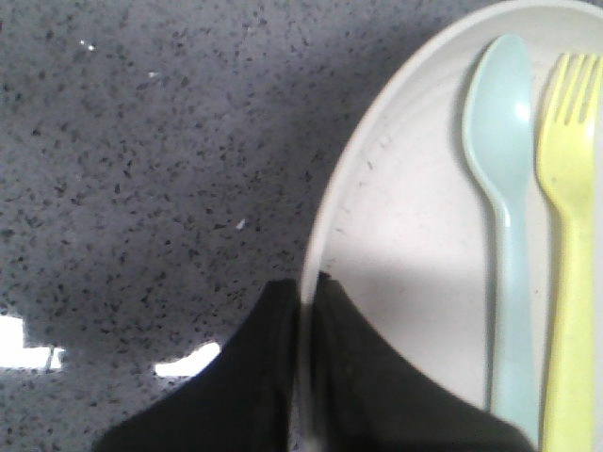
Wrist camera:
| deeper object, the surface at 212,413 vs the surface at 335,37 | The surface at 335,37. |
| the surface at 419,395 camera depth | 6.8cm. |
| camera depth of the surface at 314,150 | 19.1cm. |
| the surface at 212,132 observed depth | 17.9cm. |
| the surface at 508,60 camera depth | 15.9cm. |
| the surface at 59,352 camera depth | 15.9cm. |
